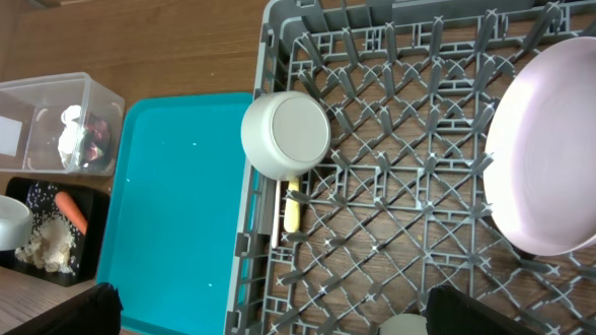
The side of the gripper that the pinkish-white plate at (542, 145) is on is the right.
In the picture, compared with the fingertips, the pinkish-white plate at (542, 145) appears higher.
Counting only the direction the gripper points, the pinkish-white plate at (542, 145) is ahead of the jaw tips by 8.8 inches.
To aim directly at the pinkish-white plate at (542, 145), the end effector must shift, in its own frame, down.
